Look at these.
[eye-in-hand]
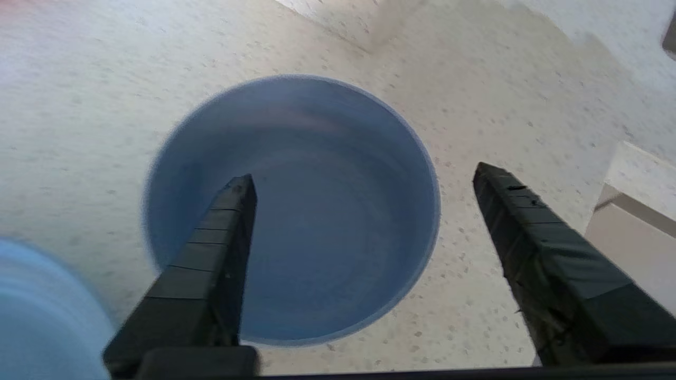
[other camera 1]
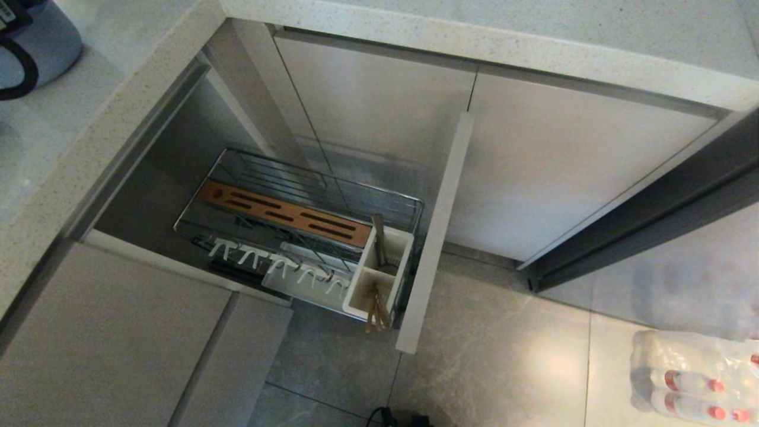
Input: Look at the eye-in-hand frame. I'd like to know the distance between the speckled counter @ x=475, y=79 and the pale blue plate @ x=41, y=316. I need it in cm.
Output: approximately 29.4 centimetres
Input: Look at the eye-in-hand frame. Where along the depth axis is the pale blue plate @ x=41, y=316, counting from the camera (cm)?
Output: approximately 15.7 centimetres
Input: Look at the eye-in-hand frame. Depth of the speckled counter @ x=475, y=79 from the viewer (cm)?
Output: approximately 25.4 centimetres
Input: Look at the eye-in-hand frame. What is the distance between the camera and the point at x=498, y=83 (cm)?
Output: approximately 25.5 centimetres
